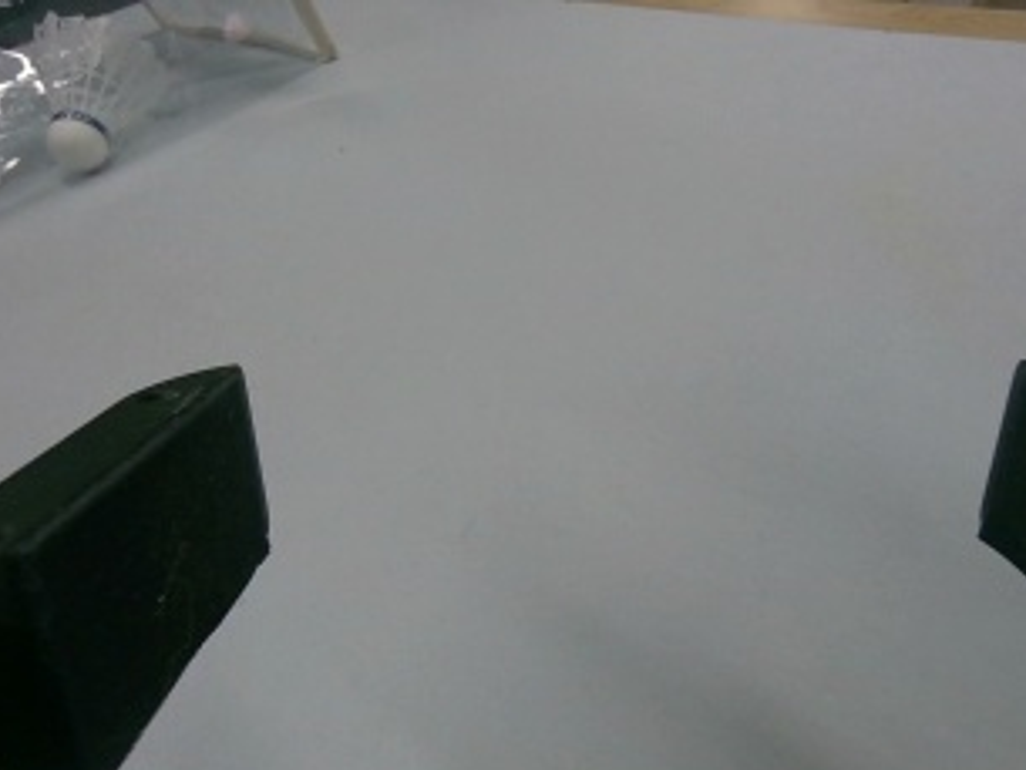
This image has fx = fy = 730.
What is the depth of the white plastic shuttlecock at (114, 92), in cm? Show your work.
True size ≈ 5.7 cm
Endpoints: (48, 92), (159, 92)
Apparent size = 159 − 48 = 111 px
Distance from the camera = focal length × true size / apparent size = 730 × 5.7 / 111 = 37.5 cm
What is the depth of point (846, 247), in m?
0.239
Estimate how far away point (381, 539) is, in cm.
18.1
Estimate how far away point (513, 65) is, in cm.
39.9
